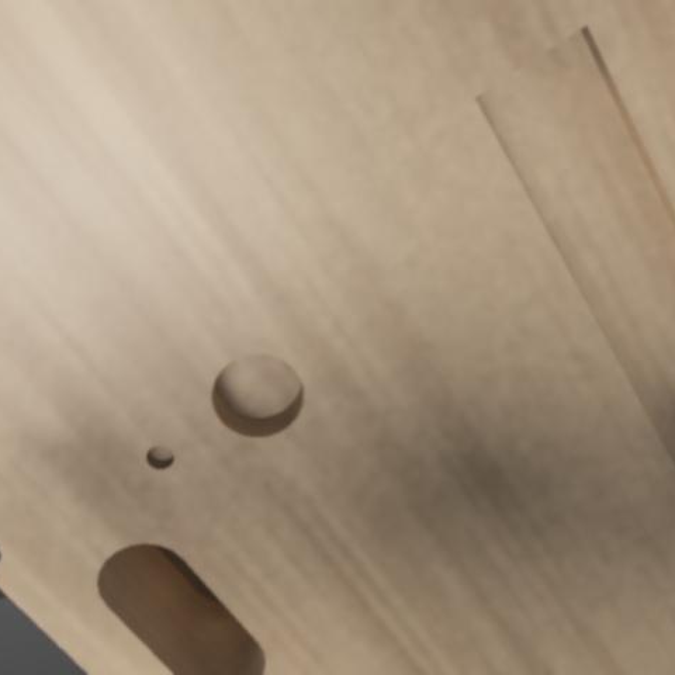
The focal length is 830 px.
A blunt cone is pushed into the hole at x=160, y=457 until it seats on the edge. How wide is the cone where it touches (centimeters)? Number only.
0.4

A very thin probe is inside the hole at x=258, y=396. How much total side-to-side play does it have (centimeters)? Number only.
1.4

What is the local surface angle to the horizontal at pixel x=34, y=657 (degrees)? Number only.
0

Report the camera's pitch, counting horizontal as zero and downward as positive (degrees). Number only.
69

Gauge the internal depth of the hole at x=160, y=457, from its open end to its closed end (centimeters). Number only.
0.3

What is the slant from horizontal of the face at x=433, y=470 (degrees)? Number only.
0

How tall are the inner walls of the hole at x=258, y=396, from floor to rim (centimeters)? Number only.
0.7

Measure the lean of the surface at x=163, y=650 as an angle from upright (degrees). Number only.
0

